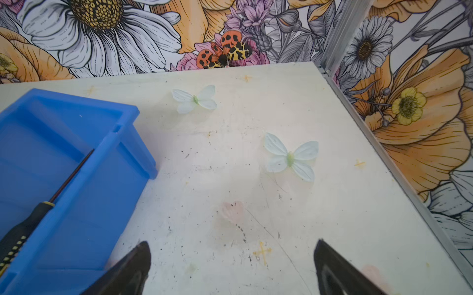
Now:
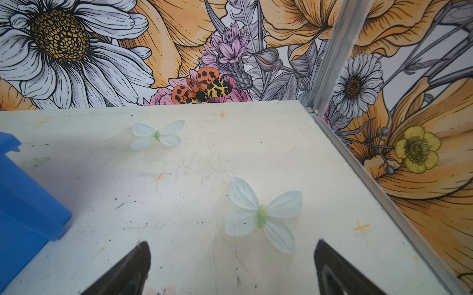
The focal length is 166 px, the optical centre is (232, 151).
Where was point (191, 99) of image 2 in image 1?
[214, 63]
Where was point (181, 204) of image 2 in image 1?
[231, 153]
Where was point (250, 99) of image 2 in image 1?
[268, 62]
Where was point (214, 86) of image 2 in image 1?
[236, 49]
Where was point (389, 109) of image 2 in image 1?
[393, 72]
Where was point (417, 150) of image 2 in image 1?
[408, 107]
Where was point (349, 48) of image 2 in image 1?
[366, 8]
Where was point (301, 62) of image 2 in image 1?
[318, 23]
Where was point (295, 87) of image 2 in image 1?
[310, 48]
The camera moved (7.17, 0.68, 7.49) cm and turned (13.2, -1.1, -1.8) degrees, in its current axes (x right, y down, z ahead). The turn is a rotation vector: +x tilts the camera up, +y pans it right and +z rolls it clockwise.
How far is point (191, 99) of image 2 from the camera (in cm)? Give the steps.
Match in image 1: (214, 63)
Lens distortion: small, but non-square pixels can throw off triangulation
Depth ≈ 43.5 cm
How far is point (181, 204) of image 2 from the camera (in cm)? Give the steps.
Match in image 1: (231, 153)
Lens distortion: small
With the camera's turn undone = (231, 153) rotated by (-13.2, 1.1, 1.8) degrees = (234, 192)
Parallax in x = 234 − 181 = 53 px
Pixels from centre = 234 − 232 = 2 px
Depth = (focal length × move right − pixels from centre × move ahead) ÷ parallax = (166 × 7.17 − 2 × 7.49) ÷ 53 = (1190.22 − 14.98) ÷ 53 = 1175.24 ÷ 53 = 22.2 cm
